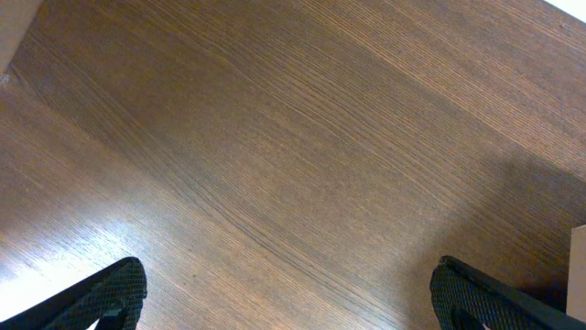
The z-distance from the camera to point [428, 264] is 35 centimetres.
Taking depth into account, point [519, 66] and point [428, 264] are 25 centimetres apart.
Looking through the camera, point [235, 151] is about 37 centimetres away.
Seen from the camera, point [415, 64] lies at a depth of 35 centimetres.
The camera is separated from point [107, 17] by 39 centimetres.
Point [514, 96] appears at a camera distance of 34 centimetres.
